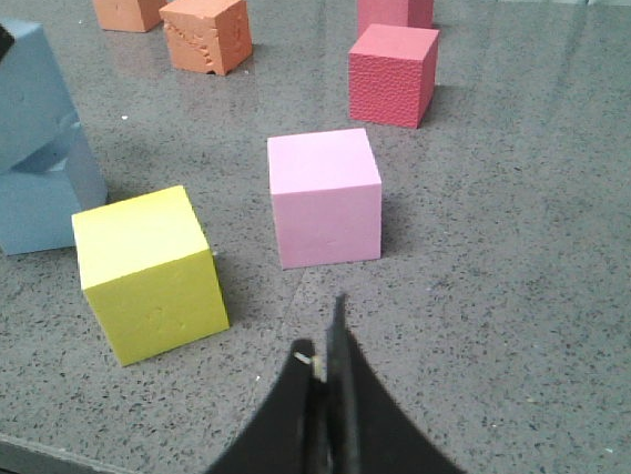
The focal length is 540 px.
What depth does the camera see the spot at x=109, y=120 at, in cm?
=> 49.4 cm.
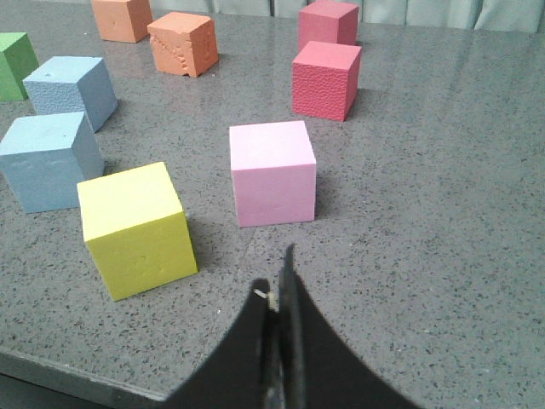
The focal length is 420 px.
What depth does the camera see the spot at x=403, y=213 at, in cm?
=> 34.7 cm.
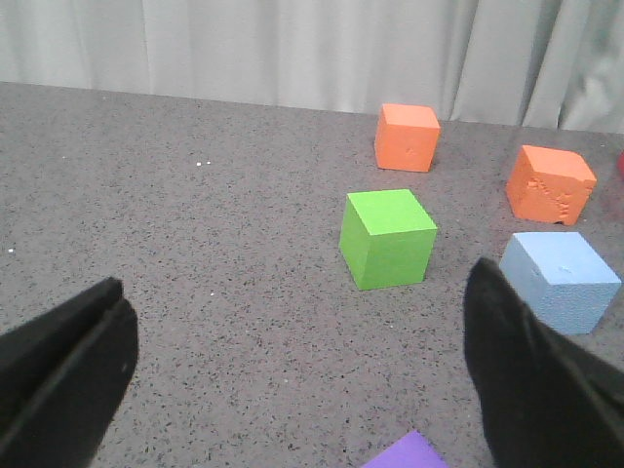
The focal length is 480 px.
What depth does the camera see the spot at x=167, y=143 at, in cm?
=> 58.8 cm.
